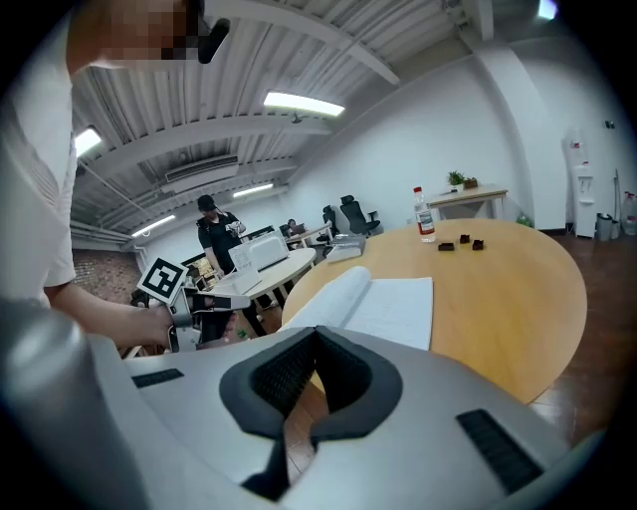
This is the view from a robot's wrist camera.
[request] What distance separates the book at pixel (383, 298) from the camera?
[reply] 32.9 cm
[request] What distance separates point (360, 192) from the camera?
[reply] 314.6 cm
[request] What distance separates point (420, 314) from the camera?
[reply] 23.5 cm
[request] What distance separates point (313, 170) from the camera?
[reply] 389.7 cm
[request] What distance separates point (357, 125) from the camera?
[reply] 240.5 cm
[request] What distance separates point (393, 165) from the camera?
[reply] 235.4 cm
